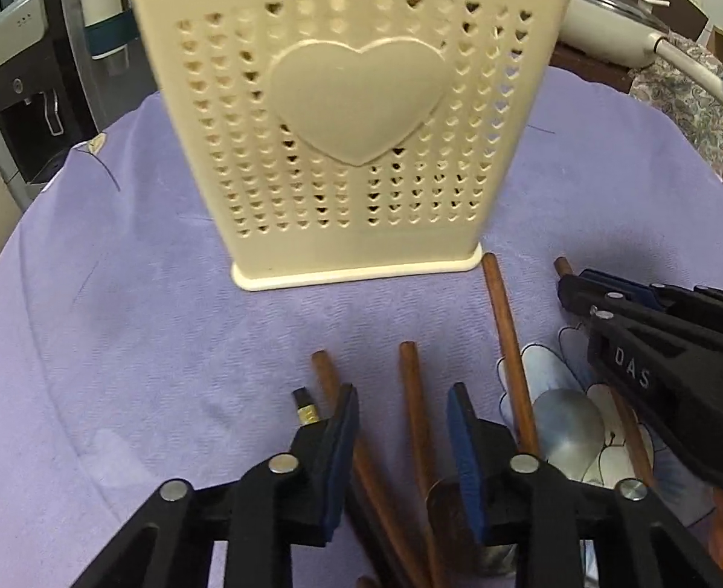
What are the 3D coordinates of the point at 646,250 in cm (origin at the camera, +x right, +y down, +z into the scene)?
(19.0, -3.0, 19.4)

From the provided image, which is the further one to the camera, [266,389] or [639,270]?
[639,270]

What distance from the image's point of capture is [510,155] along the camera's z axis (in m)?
0.14

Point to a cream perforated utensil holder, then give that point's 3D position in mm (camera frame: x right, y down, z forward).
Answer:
(354, 125), at (-3, -57, 117)

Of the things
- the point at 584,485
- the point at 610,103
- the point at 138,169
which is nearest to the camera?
the point at 584,485

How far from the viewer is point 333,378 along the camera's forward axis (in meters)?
0.15

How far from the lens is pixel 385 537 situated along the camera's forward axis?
11.7cm

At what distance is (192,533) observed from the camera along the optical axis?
57 millimetres

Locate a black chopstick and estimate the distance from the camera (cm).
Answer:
(305,412), 14.4 cm

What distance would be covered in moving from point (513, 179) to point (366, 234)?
5.35 inches

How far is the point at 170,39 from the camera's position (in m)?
0.08

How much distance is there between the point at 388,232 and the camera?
166mm

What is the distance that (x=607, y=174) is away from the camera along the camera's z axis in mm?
242

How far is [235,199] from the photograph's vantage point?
142 millimetres

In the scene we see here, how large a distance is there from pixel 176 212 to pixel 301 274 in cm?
11.0

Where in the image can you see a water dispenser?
[34,89]

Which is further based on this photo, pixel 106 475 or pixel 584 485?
pixel 106 475

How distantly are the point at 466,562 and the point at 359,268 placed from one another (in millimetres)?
143

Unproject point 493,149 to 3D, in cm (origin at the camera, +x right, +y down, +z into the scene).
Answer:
(5.1, -5.7, 13.1)

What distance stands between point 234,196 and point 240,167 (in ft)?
0.05

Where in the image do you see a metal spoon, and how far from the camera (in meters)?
(571, 433), 0.136 meters
